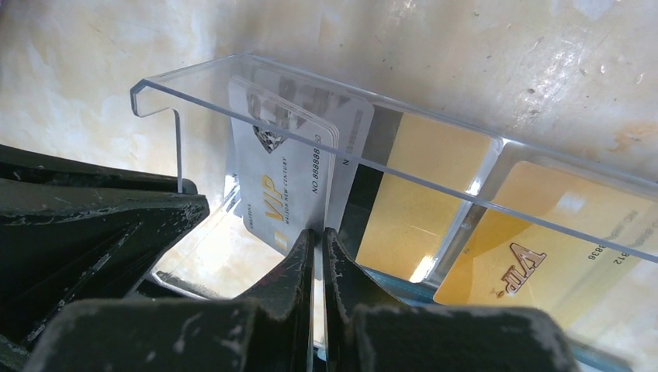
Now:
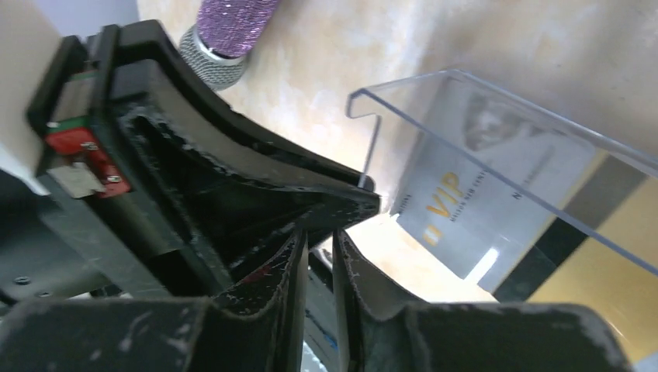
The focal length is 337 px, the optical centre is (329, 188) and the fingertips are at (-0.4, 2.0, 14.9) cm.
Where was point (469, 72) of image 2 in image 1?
[258, 55]
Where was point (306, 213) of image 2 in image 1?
[121, 238]
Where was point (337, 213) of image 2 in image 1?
[162, 227]
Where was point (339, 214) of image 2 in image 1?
[164, 227]
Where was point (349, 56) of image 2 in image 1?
[134, 54]
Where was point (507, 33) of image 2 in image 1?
[292, 18]
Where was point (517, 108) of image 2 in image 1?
[316, 83]
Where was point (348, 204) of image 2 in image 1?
[171, 214]
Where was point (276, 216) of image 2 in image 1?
[82, 253]
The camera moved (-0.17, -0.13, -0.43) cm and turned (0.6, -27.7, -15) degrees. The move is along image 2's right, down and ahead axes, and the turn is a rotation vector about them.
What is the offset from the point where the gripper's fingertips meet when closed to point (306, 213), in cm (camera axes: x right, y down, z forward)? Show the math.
Same point in image 1: (121, 238)
Lens distortion: small
With the camera's turn undone = (121, 238) rotated by (-0.6, 27.7, 15) degrees = (299, 206)
Disparity in x = 299 - 306 = -7 px, too small to triangulate
Depth ≈ 14.5 cm
Right of the camera = (x - centre x) * depth / focal length = (306 - 329) * 14.5 / 337 = -1.0 cm
Down from the camera = (y - centre y) * depth / focal length = (213 - 188) * 14.5 / 337 = 1.1 cm
Offset = (right, down, depth) - fingertips = (-1.0, 1.1, 14.5) - (-0.4, 2.0, 14.9) = (-0.6, -0.9, -0.4) cm
Between the fingers? yes
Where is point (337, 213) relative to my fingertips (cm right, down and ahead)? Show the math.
Same point in image 1: (162, 227)
Lens distortion: small
With the camera's turn undone = (162, 227) rotated by (-0.6, 27.7, 15) degrees = (331, 206)
Disparity in y = 206 - 213 = -7 px, too small to triangulate
Depth ≈ 15.6 cm
Right of the camera = (x - centre x) * depth / focal length = (337 - 329) * 15.6 / 337 = 0.4 cm
Down from the camera = (y - centre y) * depth / focal length = (213 - 188) * 15.6 / 337 = 1.2 cm
Offset = (right, down, depth) - fingertips = (0.4, 1.2, 15.6) - (-0.4, 2.0, 14.9) = (0.8, -0.8, 0.7) cm
Between the fingers? maybe
